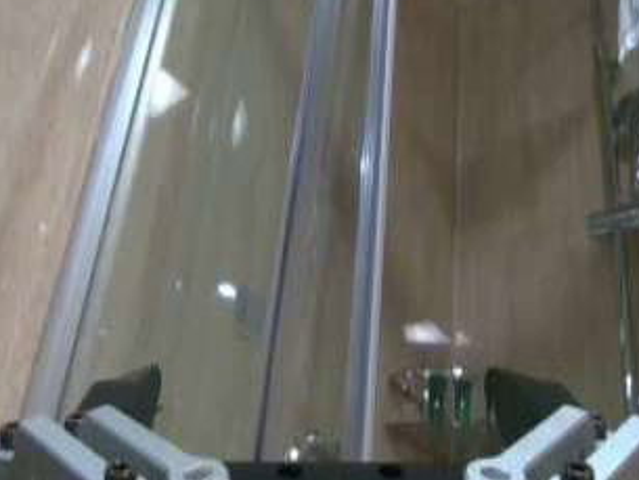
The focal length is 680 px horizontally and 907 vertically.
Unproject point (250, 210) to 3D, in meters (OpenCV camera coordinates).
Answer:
(-0.069, -0.022, 0.670)

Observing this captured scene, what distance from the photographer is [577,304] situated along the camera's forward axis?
4.199 ft

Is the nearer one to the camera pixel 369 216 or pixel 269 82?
pixel 369 216

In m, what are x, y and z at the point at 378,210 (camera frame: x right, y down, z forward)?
(0.047, -0.019, 0.567)

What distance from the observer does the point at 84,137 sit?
35.42 inches

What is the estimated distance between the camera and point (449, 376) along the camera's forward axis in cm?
128.6

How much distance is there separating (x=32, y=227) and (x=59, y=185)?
57 millimetres

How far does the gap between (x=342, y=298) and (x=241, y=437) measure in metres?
0.11

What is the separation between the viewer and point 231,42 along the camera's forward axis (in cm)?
87.0

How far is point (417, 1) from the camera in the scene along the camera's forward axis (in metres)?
1.59

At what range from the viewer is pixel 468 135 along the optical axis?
1579 mm

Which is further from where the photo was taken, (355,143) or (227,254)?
(227,254)

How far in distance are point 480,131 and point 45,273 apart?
102.8 cm

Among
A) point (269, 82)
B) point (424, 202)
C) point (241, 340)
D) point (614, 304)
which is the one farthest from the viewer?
point (424, 202)

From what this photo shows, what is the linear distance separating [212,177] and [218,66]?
0.16 metres

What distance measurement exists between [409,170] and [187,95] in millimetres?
658

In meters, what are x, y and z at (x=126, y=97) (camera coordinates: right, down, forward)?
(-0.267, -0.148, 0.924)

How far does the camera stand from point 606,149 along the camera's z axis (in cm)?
130.9

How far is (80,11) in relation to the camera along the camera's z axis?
92.0 centimetres

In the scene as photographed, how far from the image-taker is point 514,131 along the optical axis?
1492mm

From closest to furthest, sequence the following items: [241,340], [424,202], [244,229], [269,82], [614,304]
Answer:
[241,340], [244,229], [269,82], [614,304], [424,202]

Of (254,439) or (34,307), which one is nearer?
(254,439)

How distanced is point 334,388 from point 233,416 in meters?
0.09
